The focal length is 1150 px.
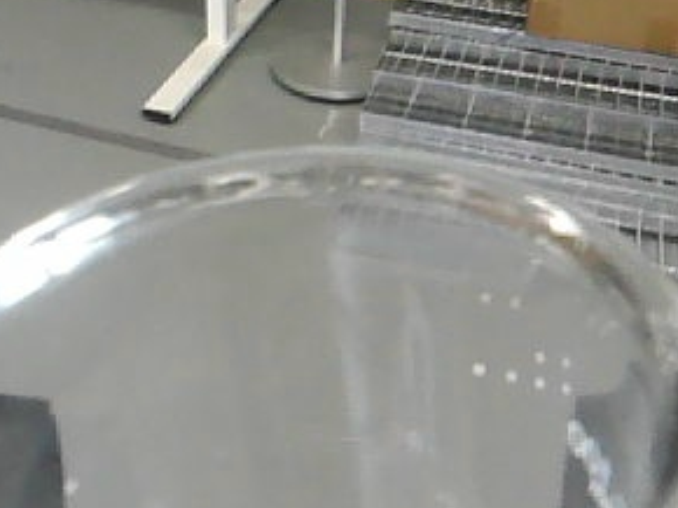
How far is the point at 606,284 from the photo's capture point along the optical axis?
118 mm

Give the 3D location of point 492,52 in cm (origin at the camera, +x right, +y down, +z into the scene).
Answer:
(27.4, -36.1, 204.5)

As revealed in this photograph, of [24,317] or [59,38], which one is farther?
[59,38]

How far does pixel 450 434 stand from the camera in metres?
0.133

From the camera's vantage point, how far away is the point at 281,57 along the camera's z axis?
2.320 meters

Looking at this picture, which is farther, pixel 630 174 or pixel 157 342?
pixel 630 174

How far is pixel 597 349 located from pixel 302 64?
7.268 feet

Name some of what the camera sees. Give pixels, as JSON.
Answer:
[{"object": "beaker", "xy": [270, 455]}]

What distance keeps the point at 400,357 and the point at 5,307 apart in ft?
0.153

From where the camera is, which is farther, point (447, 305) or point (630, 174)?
point (630, 174)

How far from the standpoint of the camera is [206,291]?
134 mm

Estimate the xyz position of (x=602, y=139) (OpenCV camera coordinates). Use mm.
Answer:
(439, -192, 1924)

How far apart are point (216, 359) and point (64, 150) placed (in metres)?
1.967

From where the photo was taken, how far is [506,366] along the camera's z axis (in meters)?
0.124

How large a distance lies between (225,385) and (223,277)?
1.2cm

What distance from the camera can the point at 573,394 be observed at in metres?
0.117

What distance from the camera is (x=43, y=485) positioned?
117mm

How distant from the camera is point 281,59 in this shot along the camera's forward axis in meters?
2.312
